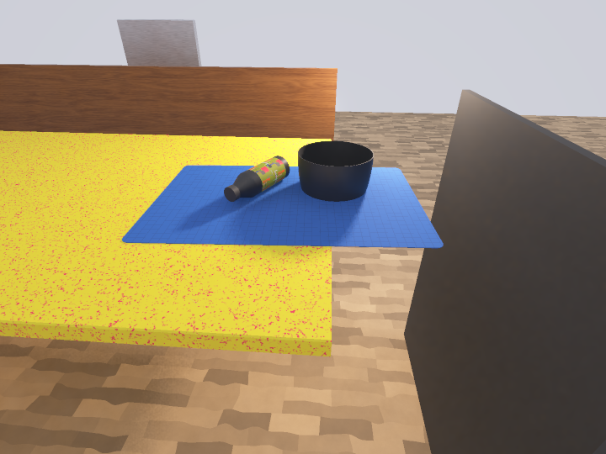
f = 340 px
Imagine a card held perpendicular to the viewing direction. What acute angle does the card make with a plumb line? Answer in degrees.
32
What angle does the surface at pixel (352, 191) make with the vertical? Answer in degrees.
8
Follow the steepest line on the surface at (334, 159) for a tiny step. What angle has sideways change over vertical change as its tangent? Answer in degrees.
5
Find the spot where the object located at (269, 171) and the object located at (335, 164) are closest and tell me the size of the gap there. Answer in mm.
25
